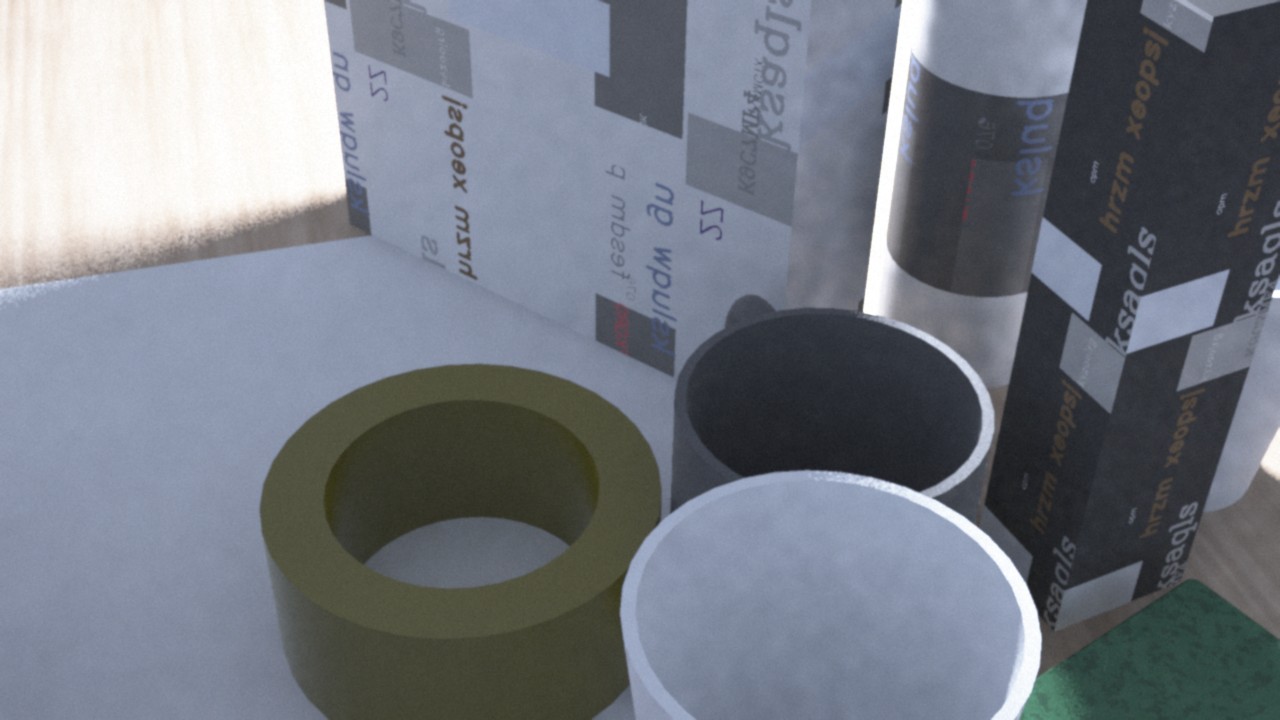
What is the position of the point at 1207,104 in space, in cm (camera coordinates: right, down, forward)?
(12.8, -5.8, 35.9)

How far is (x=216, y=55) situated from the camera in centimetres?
73.8

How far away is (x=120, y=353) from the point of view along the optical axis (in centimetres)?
56.2

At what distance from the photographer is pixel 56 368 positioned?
55.5 cm

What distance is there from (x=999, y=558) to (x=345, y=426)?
0.207 m

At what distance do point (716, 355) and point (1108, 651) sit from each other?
0.436 ft

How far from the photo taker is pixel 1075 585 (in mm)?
455

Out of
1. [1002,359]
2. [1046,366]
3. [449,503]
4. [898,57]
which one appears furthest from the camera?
[898,57]

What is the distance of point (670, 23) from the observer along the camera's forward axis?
0.474 meters

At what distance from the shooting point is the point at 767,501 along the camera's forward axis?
34.9 cm

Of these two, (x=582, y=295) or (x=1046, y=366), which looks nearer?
(x=1046, y=366)

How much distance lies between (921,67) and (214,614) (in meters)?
0.272

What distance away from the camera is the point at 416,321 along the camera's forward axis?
1.899 ft

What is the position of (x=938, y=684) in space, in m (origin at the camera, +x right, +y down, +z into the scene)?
(0.067, 0.073, 0.356)

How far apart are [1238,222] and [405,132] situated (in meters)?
0.302

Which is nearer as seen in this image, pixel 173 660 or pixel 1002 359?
pixel 173 660

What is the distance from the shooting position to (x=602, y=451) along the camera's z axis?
17.81 inches

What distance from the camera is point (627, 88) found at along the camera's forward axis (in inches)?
19.61

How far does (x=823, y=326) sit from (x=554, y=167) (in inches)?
4.94

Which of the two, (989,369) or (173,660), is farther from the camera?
(989,369)

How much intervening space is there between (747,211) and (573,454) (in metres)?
0.095

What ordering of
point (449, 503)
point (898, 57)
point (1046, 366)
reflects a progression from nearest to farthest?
point (1046, 366) < point (449, 503) < point (898, 57)

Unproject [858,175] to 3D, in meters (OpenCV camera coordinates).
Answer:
(0.070, -0.059, 0.512)
